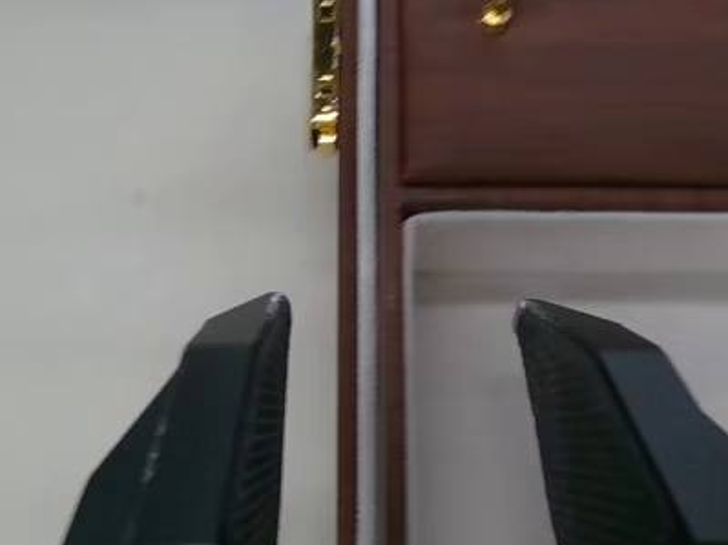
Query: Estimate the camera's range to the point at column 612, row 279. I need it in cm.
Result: 11.8 cm
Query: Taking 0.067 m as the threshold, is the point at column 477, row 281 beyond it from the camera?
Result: Yes
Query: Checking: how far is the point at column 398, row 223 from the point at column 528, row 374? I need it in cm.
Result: 3.2 cm
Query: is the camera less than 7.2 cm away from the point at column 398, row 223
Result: No
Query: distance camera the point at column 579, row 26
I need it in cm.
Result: 12.6 cm
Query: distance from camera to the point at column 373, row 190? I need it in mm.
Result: 120 mm
